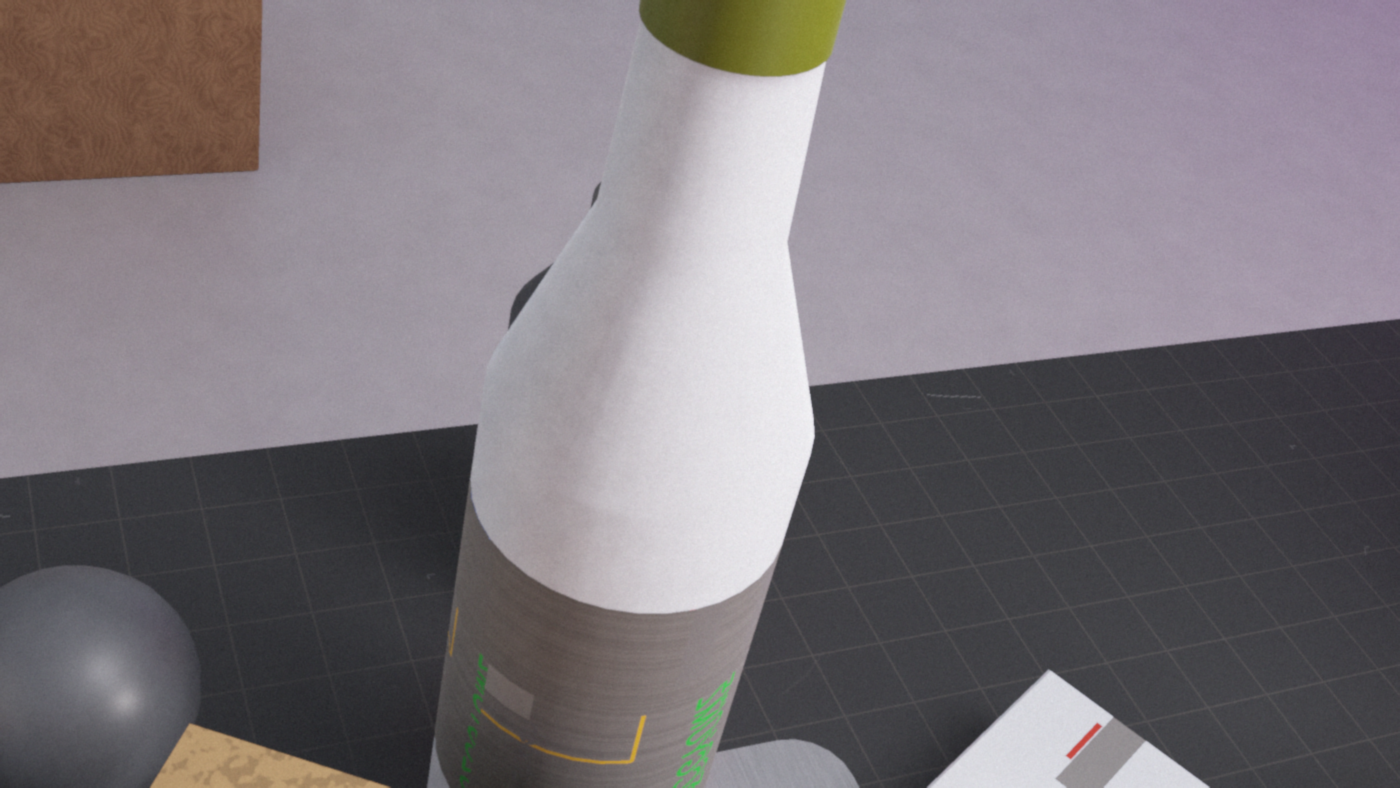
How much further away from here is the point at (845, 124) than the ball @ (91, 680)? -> Roughly 185.7 centimetres.
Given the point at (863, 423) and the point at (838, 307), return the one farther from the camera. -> The point at (838, 307).
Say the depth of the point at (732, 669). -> Roughly 32.0 centimetres.
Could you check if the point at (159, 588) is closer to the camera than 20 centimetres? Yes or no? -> No.
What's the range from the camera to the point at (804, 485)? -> Roughly 49.7 centimetres.
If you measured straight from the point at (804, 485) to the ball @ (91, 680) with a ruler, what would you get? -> Roughly 22.5 centimetres.
